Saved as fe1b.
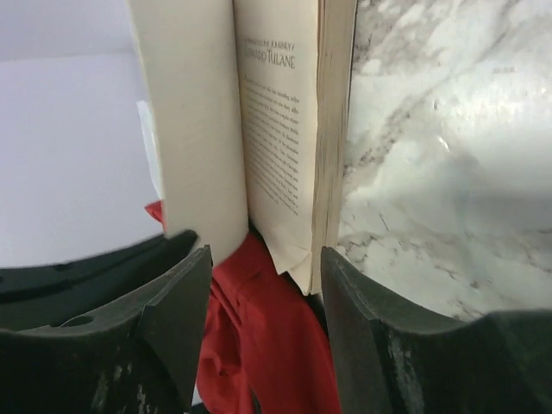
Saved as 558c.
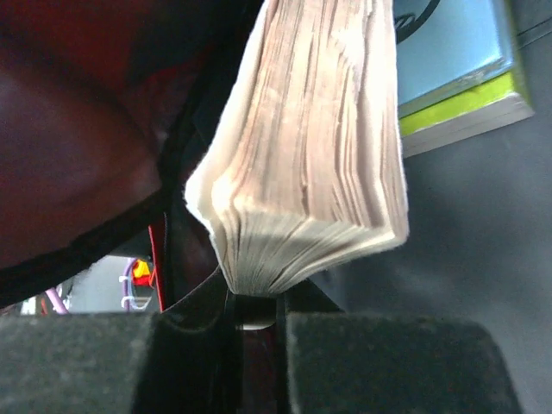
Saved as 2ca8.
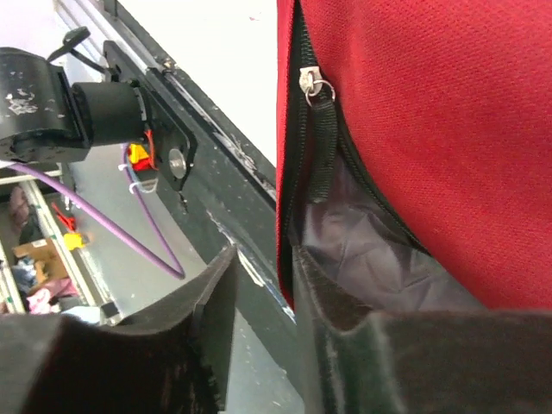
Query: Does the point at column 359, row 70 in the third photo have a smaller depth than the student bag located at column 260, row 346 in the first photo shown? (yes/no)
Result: yes
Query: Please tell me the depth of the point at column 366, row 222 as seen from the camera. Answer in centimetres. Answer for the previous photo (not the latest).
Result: 8.0 cm
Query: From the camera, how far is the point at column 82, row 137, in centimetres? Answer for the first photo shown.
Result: 77.4 cm
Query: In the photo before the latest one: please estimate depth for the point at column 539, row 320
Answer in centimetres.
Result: 13.4 cm
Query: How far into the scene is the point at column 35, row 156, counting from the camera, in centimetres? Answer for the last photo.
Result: 28.3 cm
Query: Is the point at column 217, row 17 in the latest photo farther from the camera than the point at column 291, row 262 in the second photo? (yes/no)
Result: yes
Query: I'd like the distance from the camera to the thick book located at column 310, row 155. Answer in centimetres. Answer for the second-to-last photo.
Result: 8.4 cm
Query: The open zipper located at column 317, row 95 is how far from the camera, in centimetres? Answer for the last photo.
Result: 13.3 cm
